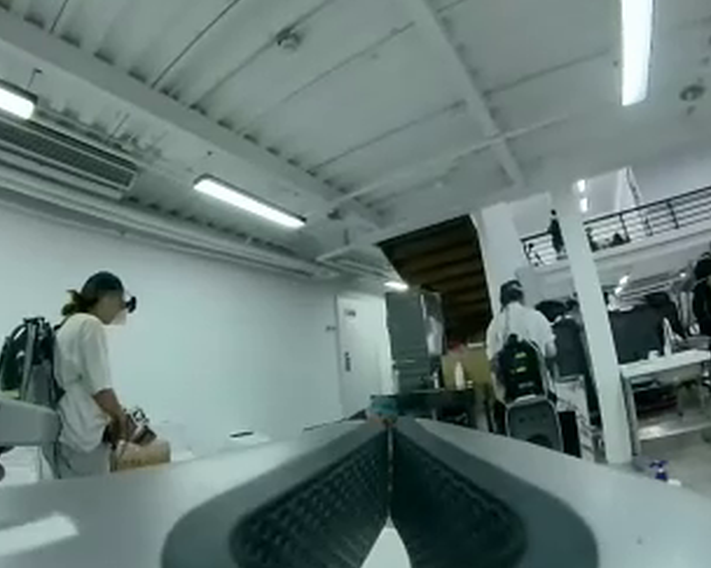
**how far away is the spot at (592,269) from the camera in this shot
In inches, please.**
About 104.7 in.

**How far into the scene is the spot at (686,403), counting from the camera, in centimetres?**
About 221.2 cm.

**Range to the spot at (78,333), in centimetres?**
About 133.4 cm.

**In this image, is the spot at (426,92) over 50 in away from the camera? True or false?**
True.

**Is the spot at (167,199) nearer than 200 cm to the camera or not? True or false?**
False.

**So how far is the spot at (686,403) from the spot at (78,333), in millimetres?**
About 4129 mm.

